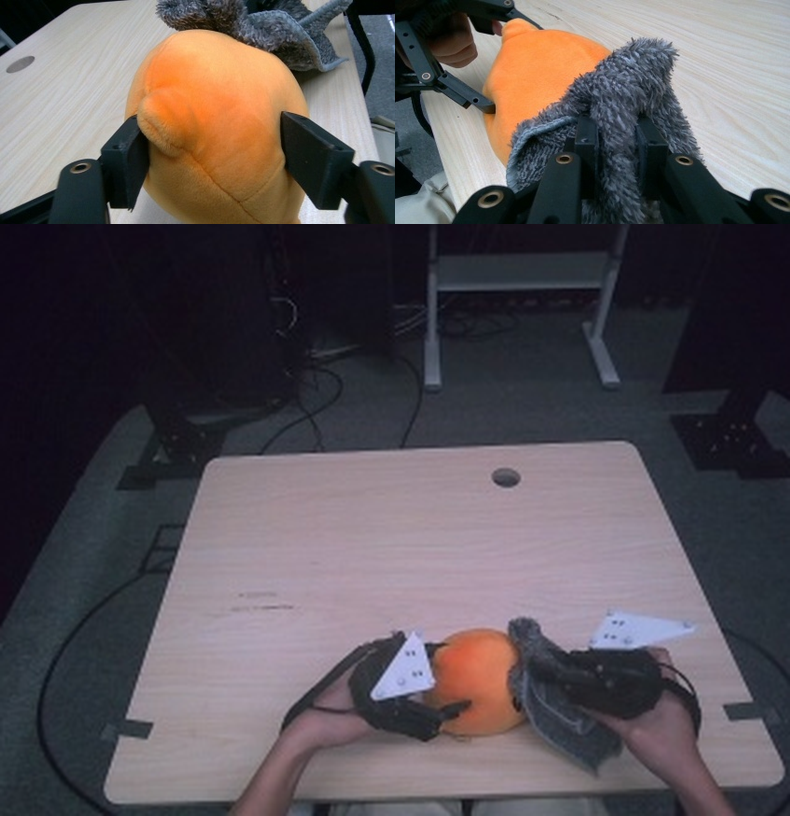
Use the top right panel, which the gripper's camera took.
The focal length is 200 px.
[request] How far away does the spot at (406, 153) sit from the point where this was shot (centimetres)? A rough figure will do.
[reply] That's 111 cm.
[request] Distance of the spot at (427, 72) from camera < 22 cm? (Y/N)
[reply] Y
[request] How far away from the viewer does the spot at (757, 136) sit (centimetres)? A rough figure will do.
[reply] Its depth is about 18 cm.
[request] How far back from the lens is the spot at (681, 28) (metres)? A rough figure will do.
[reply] Approximately 0.30 m.
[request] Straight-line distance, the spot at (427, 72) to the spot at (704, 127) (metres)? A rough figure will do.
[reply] About 0.23 m, straight-line.
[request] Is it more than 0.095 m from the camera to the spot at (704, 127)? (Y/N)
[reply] Y
